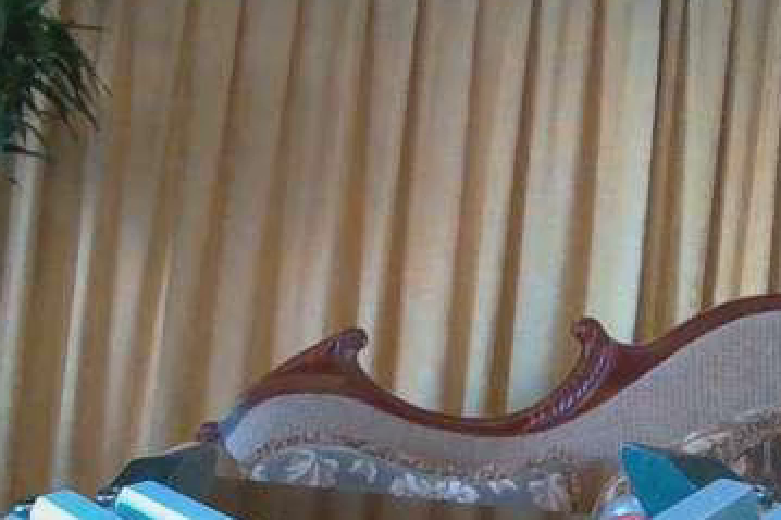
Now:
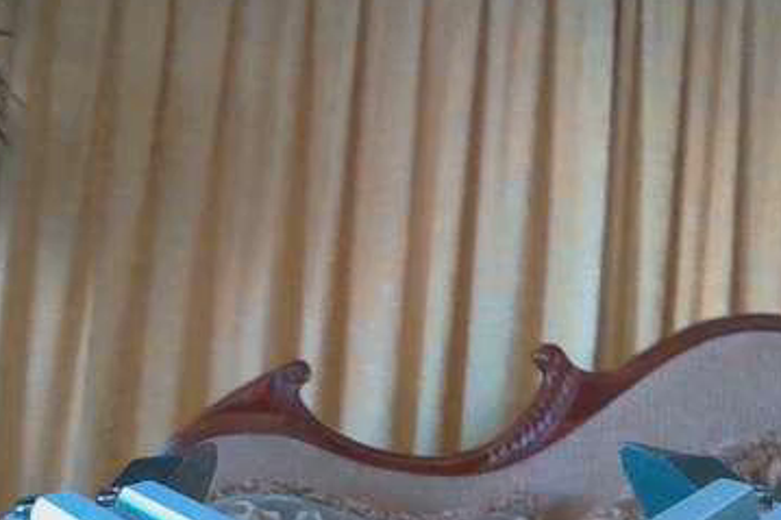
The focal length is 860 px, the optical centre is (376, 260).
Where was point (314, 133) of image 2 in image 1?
[373, 120]
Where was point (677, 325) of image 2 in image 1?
[716, 301]
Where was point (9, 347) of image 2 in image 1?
[95, 312]
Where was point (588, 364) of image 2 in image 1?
[627, 336]
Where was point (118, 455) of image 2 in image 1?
[189, 414]
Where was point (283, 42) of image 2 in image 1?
[346, 34]
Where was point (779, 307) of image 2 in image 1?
out of view
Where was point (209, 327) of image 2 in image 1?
[275, 298]
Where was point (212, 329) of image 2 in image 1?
[277, 300]
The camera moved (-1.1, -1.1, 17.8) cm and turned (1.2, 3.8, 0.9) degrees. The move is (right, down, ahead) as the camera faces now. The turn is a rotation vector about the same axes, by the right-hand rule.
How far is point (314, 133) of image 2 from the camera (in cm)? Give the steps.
Match in image 1: (373, 120)
Lens distortion: small
With the camera's turn undone = (373, 120) rotated by (-1.2, -3.8, -0.9) degrees = (314, 139)
Disparity in y = 139 - 133 = 6 px, too small to triangulate
Depth by eye: about 242.3 cm
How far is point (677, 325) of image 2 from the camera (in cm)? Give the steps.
Match in image 1: (716, 301)
Lens distortion: small
With the camera's turn undone = (716, 301) rotated by (-1.2, -3.8, -0.9) degrees = (653, 313)
Disparity in x = 653 - 677 = -24 px
Pixels from centre = 653 - 376 = 277 px
Depth = (focal length * move right - pixels from centre * move ahead) / disparity = (860 * (-1.1) - 277 * 17.8) / (-24) = (-946 - 4930.6) / (-24) = -5876.6 / (-24) = 244.9 cm
